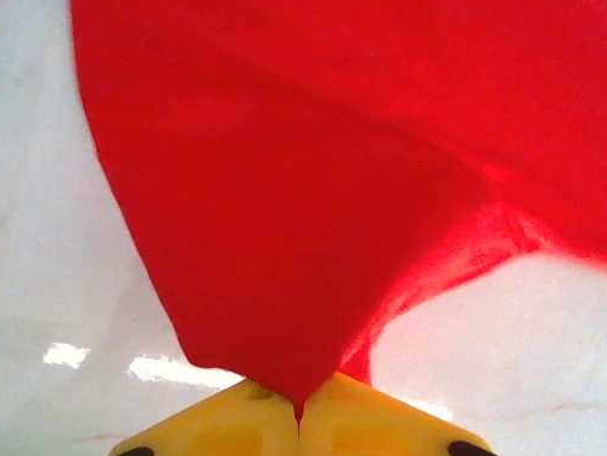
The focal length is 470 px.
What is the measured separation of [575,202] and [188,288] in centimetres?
19.8

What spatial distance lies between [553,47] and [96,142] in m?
0.223

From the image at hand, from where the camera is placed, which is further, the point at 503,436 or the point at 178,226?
the point at 503,436

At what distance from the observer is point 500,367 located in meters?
0.248

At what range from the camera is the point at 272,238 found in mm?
208

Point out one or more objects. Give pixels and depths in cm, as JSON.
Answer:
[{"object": "red cloth", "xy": [305, 172], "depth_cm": 21.0}]

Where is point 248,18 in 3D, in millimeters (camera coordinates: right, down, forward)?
(-24, -89, 199)

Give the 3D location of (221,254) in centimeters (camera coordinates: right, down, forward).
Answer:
(-3.5, 1.1, 20.4)

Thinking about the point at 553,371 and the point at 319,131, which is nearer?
the point at 319,131

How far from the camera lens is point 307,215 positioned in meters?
0.210

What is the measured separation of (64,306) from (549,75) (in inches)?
10.00

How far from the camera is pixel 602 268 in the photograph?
0.835 feet

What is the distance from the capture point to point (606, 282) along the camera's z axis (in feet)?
0.841

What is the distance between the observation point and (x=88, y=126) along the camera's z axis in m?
0.191

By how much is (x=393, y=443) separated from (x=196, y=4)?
0.185 metres

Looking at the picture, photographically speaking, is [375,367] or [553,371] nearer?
[375,367]

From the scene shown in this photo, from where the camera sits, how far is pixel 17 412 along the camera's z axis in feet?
0.652

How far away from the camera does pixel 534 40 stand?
0.765 ft
